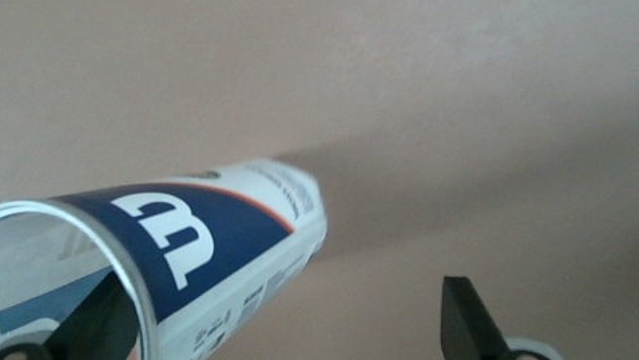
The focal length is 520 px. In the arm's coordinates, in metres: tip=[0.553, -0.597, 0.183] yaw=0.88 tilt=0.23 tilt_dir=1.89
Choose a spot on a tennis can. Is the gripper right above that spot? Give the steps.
Tennis can: at (206, 244)
Going straight down, the gripper lands at: (283, 274)
Gap right in the picture ≈ -0.025 m
Gap up in the picture ≈ 0.021 m
Picture right, in the arm's axes = (cos(yaw), sin(yaw)) = (cos(0.88), sin(0.88)) = (0.637, 0.771)
Picture up, in the arm's axes = (-sin(yaw), cos(yaw)) = (-0.771, 0.637)
Move = gap right × picture right + gap up × picture up = -0.025 × (0.637, 0.771) + 0.021 × (-0.771, 0.637) = (-0.032, -0.006) m
New position = tip + move = (0.553, -0.597) + (-0.032, -0.006) = (0.521, -0.603) m
Length of the move = √((-0.032)² + (-0.006)²) = 0.033 m
Lined up (within 0.02 m)? 0.033 ≥ 0.02, so no
